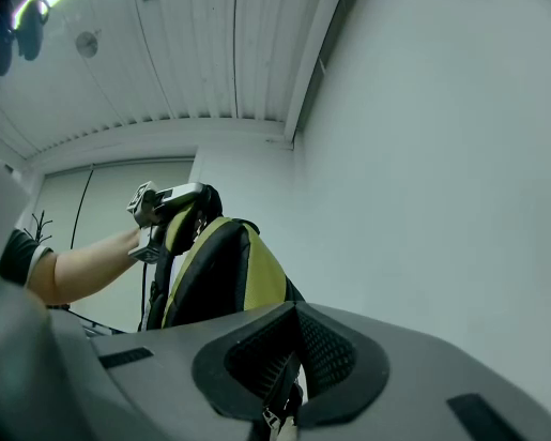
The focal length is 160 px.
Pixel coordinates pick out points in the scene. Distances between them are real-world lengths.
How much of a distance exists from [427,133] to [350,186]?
360mm

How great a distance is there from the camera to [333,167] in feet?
2.514

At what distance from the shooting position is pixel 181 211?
0.275 meters

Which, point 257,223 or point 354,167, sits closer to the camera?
point 354,167

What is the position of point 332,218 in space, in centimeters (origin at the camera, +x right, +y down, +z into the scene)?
(27.0, -0.9, 74.2)

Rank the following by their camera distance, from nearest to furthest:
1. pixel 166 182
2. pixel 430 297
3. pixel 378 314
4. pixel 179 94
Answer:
pixel 430 297 → pixel 378 314 → pixel 179 94 → pixel 166 182

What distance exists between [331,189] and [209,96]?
1.356 m

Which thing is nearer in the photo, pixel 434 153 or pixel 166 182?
pixel 434 153

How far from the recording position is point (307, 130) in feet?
4.164

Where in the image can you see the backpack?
(216, 272)

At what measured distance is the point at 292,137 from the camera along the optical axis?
1.436 meters

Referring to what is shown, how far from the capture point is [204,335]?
0.070 m

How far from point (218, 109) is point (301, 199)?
1.161 metres

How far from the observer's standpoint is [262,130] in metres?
1.429

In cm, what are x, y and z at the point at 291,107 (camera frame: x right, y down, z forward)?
(10.3, -88.1, 112.2)

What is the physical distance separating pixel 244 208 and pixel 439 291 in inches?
48.60

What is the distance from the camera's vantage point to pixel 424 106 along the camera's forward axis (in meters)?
0.240

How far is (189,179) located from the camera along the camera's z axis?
4.325 feet
